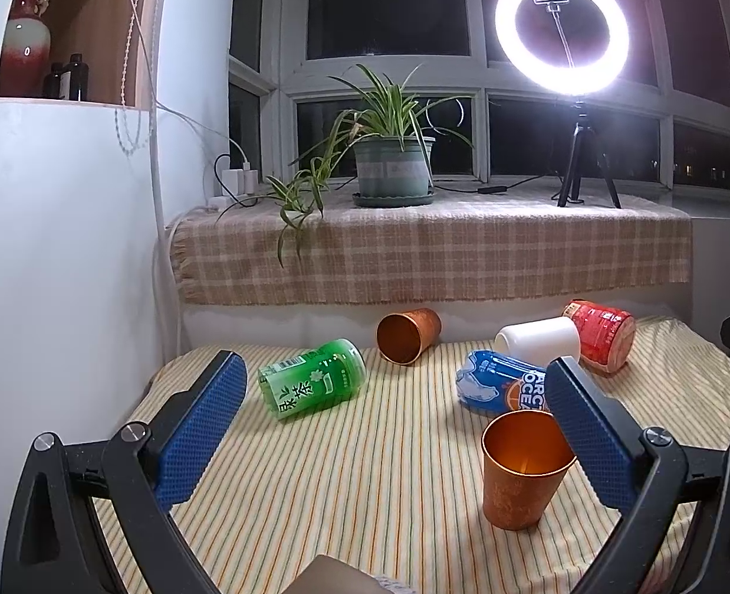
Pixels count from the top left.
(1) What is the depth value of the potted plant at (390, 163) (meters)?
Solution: 0.566 m
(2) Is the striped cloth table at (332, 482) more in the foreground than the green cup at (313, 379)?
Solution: yes
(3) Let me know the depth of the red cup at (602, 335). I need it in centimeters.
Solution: 38.3 cm
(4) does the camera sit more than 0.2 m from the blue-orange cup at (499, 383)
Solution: yes
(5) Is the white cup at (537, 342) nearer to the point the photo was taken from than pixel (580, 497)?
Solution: no
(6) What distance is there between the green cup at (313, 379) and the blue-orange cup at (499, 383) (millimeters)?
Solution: 200 mm
